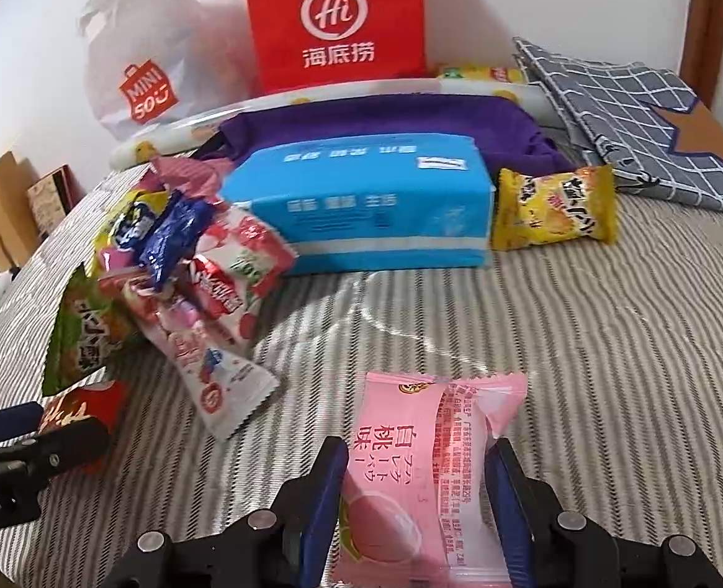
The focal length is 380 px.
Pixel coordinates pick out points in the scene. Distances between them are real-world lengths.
- Next, the distance between the spot at pixel x=166, y=176 and the spot at pixel x=220, y=390. Roughly is fine.
- 155 mm
- Find the distance between the spot at pixel x=435, y=128 and the camera. Roughly is fine.
- 392 mm
- i need the depth for the spot at pixel x=478, y=405
Roughly is fine.
- 97 mm
- Tell me how far into the scene the spot at pixel x=220, y=390 sits, measured from the camera. Roughly is fine.
- 162 mm
- Does the spot at pixel x=581, y=164 or the spot at pixel x=221, y=386 sit farther from the camera?
- The spot at pixel x=581, y=164
- Let me know the depth of the spot at pixel x=166, y=176. Roughly is fine.
- 226 mm
